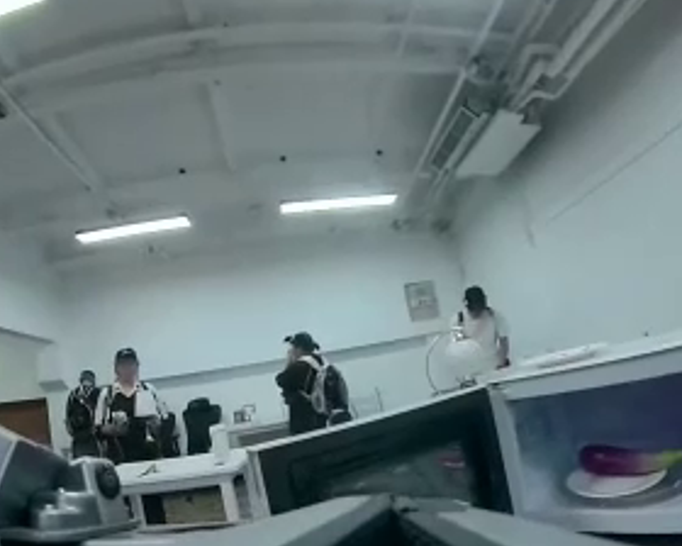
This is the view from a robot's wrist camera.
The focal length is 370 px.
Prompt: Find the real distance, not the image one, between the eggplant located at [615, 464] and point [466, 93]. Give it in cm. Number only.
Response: 306

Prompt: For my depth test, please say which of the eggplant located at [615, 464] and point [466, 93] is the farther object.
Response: point [466, 93]

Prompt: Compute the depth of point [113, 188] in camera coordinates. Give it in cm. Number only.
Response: 370

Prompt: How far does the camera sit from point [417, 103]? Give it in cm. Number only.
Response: 329

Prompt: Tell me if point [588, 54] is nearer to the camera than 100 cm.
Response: Nope

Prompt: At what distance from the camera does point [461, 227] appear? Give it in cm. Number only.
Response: 475

